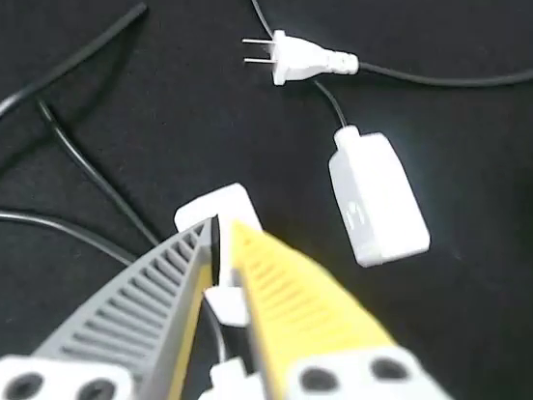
what depth is the corded socket at (x=380, y=214) at
Answer: Somewhere near 16.6 centimetres.
The corded socket at (x=380, y=214) — how wide is it in reality?
Answer: My estimate is 3.0 centimetres.
How long do you think the corded socket at (x=380, y=214) is?
Answer: About 5.5 centimetres.
